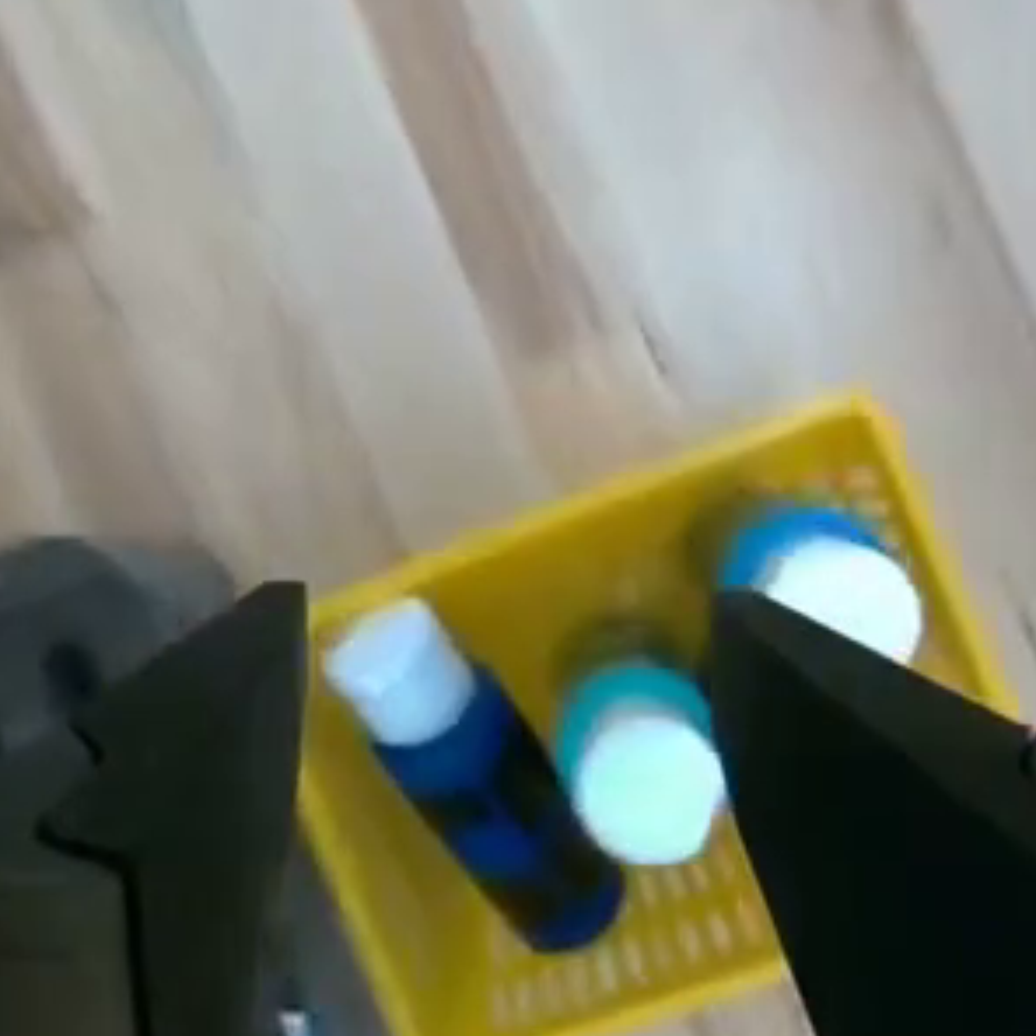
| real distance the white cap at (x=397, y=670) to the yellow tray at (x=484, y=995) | 9.3 centimetres |
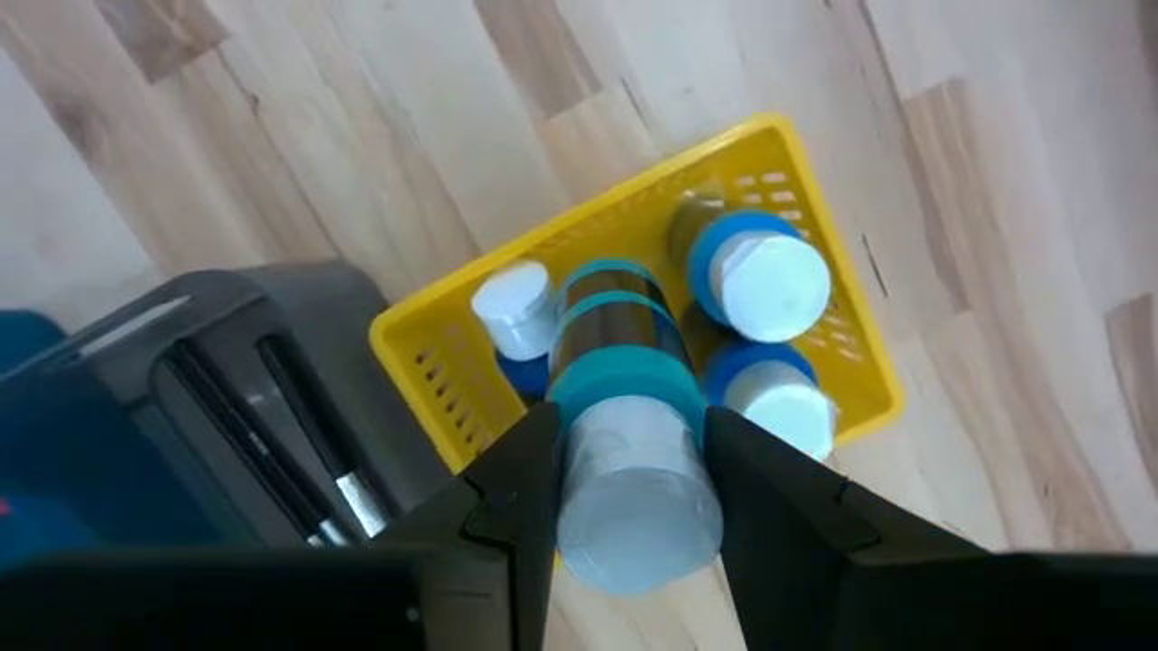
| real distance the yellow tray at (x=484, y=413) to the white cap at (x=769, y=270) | 14.0 centimetres |
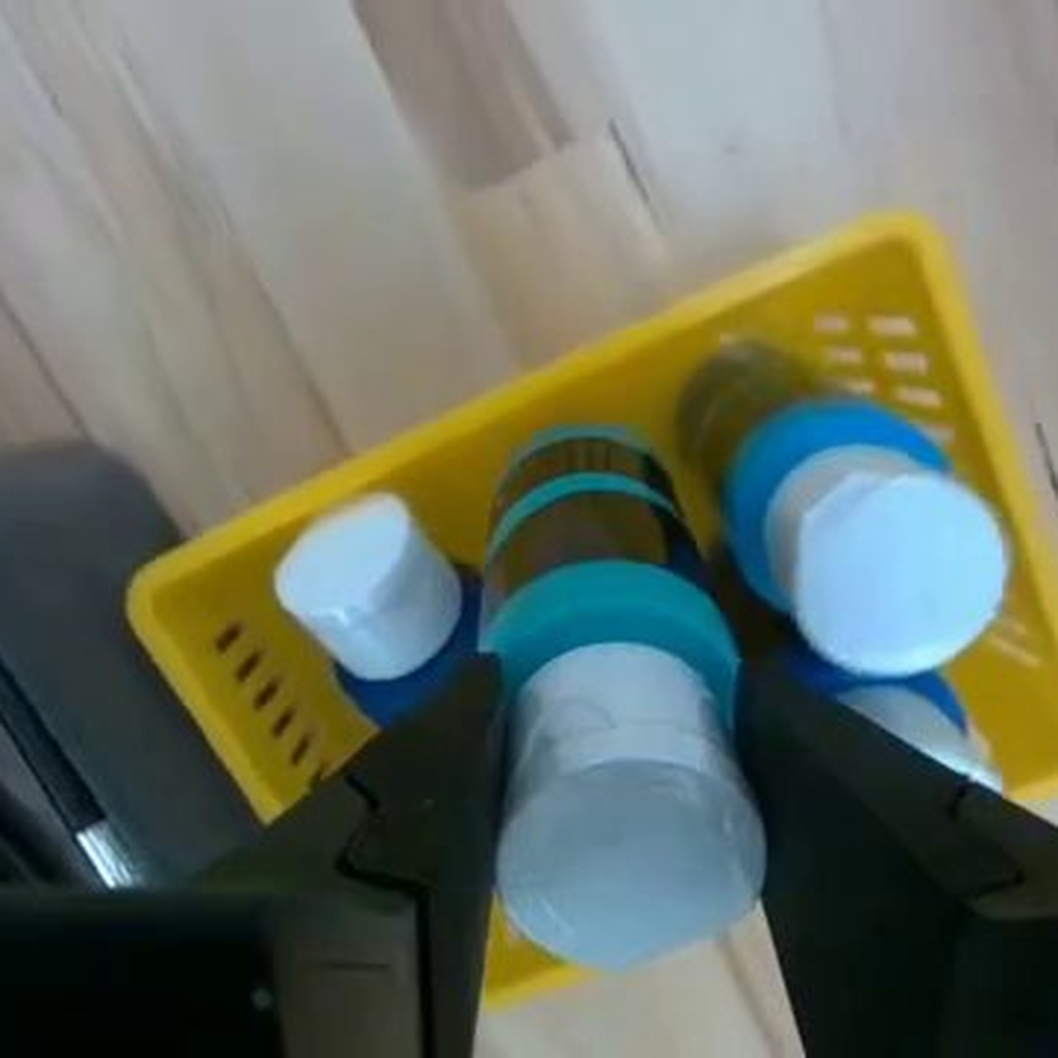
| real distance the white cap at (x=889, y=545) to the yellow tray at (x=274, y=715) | 12.8 centimetres |
